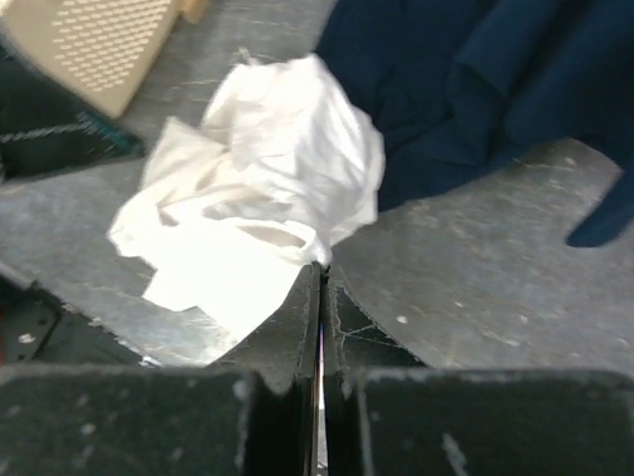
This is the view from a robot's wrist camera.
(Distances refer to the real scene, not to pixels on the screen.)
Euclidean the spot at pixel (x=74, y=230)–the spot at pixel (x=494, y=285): 43.4 cm
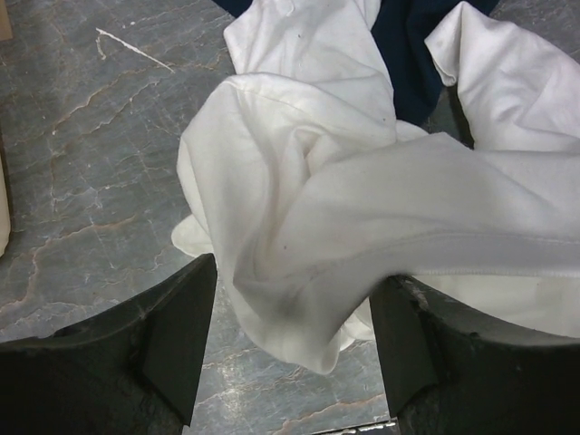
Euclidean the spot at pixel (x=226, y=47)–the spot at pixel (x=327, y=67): 9.0 cm
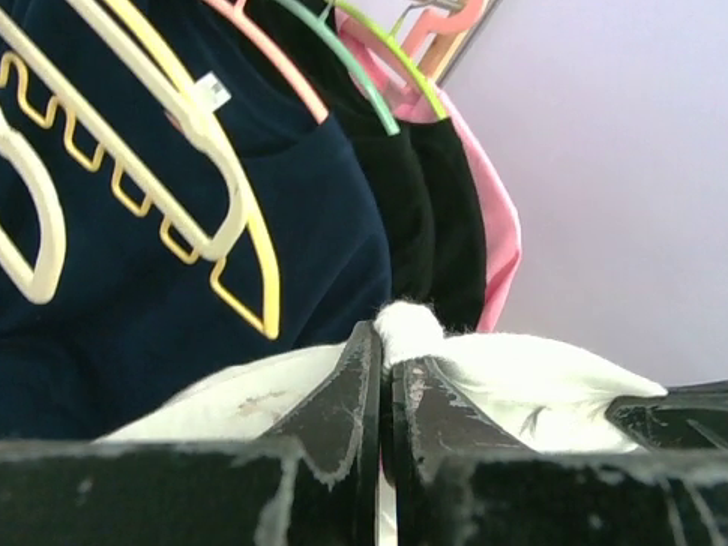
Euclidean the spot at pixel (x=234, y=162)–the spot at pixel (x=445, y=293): 25.5 cm
